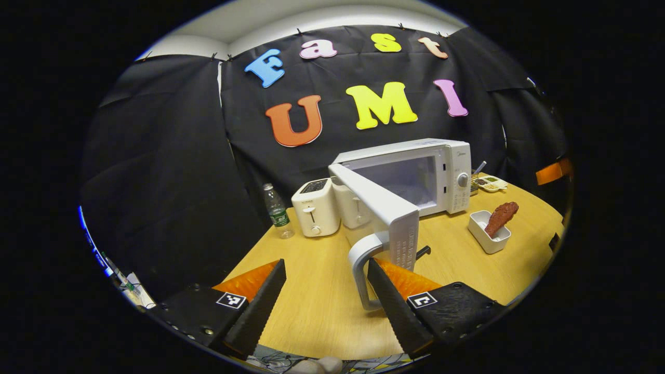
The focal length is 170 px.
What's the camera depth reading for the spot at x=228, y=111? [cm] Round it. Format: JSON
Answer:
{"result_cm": 71}
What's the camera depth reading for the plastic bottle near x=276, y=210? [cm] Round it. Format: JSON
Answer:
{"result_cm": 51}
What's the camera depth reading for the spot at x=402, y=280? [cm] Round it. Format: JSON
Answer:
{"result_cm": 9}
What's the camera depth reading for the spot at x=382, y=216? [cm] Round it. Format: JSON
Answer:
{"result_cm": 12}
